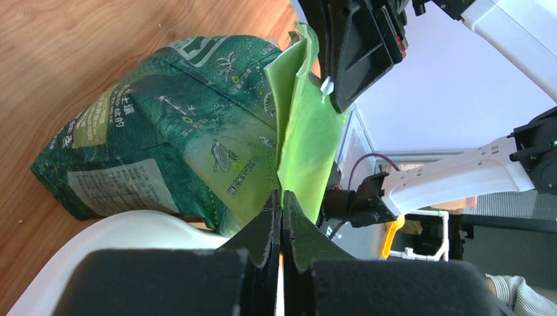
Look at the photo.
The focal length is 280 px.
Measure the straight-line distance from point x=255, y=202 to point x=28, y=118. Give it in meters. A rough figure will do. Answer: Straight line: 0.19m.
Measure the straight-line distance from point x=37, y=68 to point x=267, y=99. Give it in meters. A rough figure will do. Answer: Straight line: 0.18m.
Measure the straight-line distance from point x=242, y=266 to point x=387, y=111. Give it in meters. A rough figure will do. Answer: Straight line: 0.79m.
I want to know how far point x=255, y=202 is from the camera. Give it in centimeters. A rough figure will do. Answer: Its depth is about 15cm.
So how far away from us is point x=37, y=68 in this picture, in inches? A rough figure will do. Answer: Somewhere near 8in.
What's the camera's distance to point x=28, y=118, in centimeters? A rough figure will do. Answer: Maybe 21cm.
